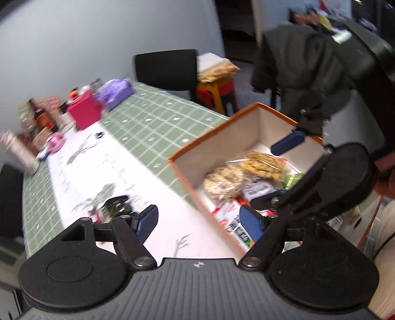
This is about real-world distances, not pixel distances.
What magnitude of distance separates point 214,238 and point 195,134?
0.883 ft

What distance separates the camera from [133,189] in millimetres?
402

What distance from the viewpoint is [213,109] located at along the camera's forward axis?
3.643 ft

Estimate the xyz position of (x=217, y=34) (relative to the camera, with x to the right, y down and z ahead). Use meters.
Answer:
(0.147, -1.020, 1.173)

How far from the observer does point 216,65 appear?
94.2cm

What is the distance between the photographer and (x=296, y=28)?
50.2 cm

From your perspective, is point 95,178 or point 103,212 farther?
point 95,178

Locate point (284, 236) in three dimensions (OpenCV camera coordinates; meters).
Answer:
(0.043, 0.036, 0.080)

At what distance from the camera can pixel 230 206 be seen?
30.0 cm

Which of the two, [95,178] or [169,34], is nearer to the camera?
[95,178]

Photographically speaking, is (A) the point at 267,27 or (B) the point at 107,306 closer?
(B) the point at 107,306

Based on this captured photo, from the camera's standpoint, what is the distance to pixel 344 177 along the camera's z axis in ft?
0.292

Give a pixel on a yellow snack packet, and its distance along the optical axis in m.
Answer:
(264, 162), 0.305 m

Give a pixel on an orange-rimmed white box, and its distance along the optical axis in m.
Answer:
(222, 128), 0.312 m

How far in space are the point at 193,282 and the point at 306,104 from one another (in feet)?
2.354

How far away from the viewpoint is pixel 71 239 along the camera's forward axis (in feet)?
0.230

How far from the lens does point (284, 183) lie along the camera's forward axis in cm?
30.3

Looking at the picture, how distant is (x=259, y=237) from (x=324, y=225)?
0.040 metres

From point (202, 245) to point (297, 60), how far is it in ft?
2.170

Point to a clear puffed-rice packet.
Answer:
(226,181)
